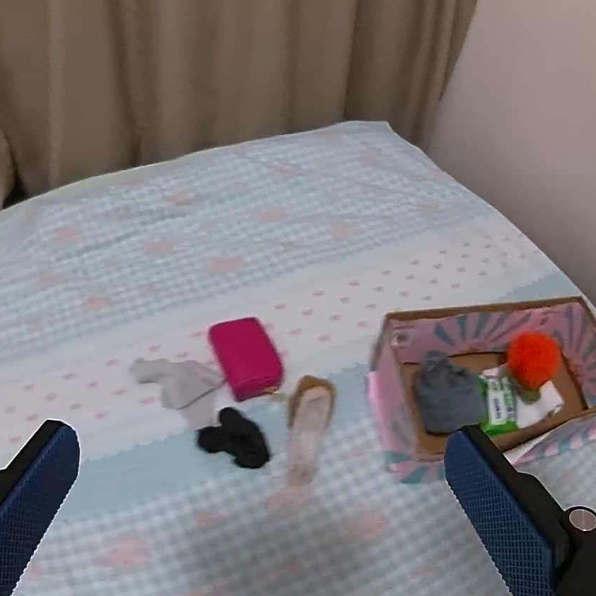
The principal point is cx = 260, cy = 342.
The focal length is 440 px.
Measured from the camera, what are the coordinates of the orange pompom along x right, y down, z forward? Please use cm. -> (34.4, 6.5, 48.2)
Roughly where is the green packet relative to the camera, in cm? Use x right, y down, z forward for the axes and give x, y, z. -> (28.8, 12.4, 46.7)
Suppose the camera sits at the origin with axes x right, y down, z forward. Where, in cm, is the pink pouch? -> (-2.6, 6.4, 53.7)
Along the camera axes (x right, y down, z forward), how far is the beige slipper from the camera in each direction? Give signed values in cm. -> (4.9, 13.7, 48.7)
